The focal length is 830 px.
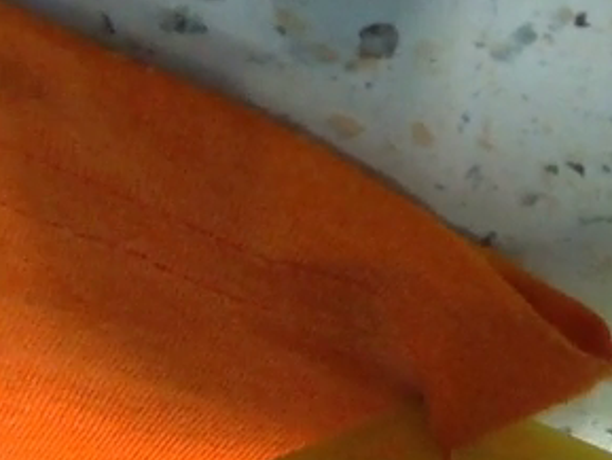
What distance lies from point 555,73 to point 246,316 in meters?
0.04

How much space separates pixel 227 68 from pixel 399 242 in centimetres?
2.1

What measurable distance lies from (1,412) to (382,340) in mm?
46

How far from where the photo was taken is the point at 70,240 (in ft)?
0.27

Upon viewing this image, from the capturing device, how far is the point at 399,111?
6.8 cm

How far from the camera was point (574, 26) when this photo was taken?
0.196 feet

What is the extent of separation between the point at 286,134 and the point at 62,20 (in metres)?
0.02

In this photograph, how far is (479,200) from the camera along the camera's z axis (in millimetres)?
73

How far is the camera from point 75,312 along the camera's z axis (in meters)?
0.09

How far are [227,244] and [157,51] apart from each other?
1.9cm

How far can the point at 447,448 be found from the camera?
7.9cm

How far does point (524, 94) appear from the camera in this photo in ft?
0.21

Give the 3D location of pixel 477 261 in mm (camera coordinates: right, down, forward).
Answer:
(15, 3, 73)

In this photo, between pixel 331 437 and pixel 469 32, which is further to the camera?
pixel 331 437

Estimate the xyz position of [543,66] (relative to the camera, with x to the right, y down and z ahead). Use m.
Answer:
(0.019, -0.013, 0.062)

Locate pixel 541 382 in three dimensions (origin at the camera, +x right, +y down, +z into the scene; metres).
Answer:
(0.022, 0.014, 0.077)

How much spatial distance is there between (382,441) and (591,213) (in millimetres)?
30

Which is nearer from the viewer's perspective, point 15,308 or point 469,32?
point 469,32

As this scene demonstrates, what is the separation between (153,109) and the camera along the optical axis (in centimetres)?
7.3

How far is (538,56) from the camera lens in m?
0.06
